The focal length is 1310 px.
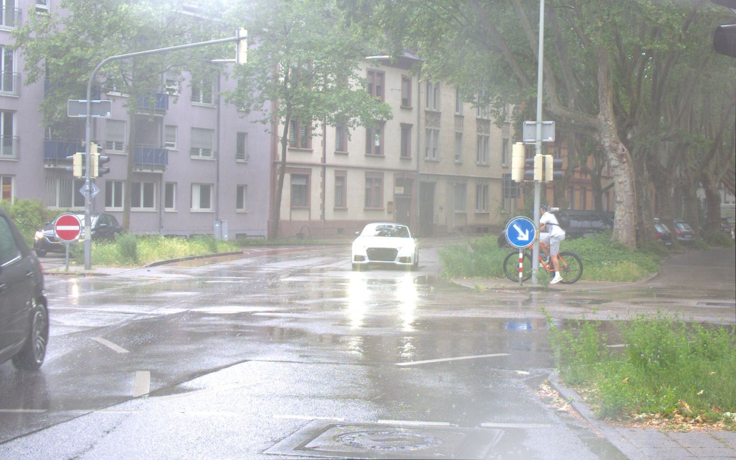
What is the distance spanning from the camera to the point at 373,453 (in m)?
8.00

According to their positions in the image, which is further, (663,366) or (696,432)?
(663,366)

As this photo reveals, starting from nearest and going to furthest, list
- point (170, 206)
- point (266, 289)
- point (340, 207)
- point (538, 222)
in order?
1. point (538, 222)
2. point (170, 206)
3. point (266, 289)
4. point (340, 207)

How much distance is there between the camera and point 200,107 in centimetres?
6681

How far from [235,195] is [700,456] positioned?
62111mm

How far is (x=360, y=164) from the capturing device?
79.7m

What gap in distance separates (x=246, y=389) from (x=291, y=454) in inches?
109

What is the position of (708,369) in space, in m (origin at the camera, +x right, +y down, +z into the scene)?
(2.60, 1.08, 9.95)

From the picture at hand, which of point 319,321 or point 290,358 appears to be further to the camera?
point 319,321

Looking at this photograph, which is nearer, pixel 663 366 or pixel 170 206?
pixel 663 366

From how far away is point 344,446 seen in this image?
838 cm

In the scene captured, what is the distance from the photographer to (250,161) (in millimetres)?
70528

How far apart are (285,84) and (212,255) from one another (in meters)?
23.2

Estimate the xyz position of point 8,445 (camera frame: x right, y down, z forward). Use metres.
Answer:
(-2.19, 1.34, 8.05)

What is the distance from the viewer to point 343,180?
7831 cm

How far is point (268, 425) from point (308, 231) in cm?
6599

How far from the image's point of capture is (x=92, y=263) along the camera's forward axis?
34.8m

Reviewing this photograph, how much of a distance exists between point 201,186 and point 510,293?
41.1 metres

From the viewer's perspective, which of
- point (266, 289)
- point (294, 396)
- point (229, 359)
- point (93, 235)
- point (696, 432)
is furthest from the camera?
point (266, 289)

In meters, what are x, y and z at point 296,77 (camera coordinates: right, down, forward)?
(-3.89, -8.24, 73.67)

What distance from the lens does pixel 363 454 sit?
796 centimetres

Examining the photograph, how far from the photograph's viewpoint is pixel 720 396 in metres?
9.65

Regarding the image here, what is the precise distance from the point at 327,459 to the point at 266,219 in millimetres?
64193
